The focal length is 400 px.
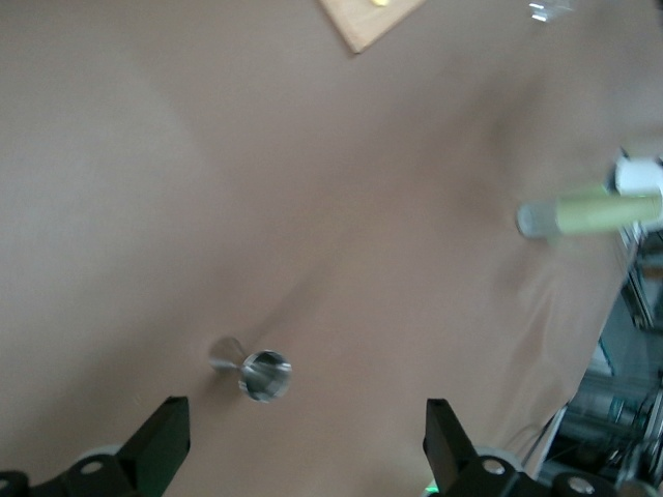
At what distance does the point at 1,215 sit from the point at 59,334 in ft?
0.39

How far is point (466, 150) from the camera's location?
0.73m

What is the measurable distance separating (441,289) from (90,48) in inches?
22.64

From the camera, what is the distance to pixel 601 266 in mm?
1019

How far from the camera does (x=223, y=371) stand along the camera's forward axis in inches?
18.34

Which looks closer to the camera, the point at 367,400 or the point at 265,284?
the point at 265,284

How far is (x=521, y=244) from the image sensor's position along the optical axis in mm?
817

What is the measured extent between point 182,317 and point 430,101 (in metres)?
0.52

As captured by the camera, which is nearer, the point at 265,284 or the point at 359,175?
the point at 265,284

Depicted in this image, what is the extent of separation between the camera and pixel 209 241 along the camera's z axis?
1.515 ft

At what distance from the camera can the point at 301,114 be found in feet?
1.75

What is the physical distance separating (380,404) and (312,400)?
12.2 cm

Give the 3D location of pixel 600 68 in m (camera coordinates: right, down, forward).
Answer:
(0.702, -0.487, 1.052)

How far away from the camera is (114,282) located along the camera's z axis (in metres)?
0.41

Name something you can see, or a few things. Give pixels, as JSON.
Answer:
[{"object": "jigger", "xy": [259, 371]}]

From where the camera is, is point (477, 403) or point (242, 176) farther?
point (477, 403)

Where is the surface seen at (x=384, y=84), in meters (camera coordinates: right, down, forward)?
(0.077, -0.261, 0.619)

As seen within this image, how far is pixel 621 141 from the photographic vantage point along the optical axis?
1114 mm
